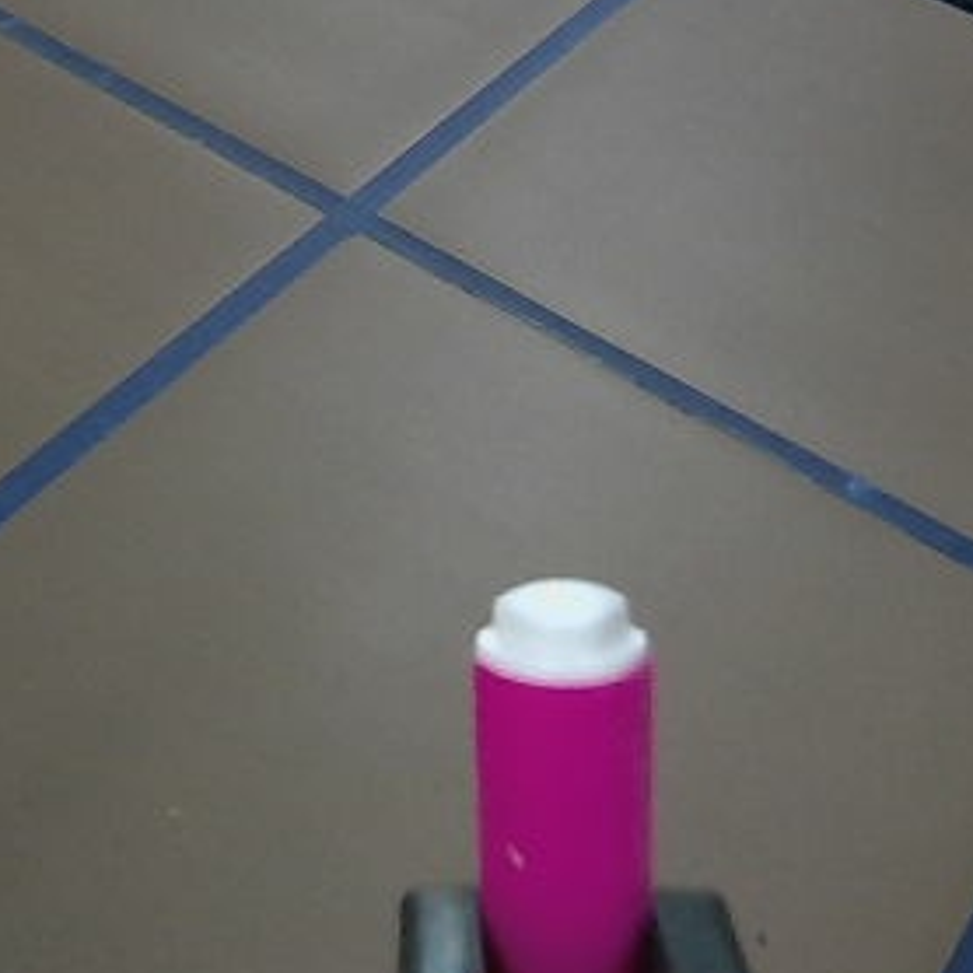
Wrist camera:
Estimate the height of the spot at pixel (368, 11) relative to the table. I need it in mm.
0
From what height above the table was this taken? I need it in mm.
323
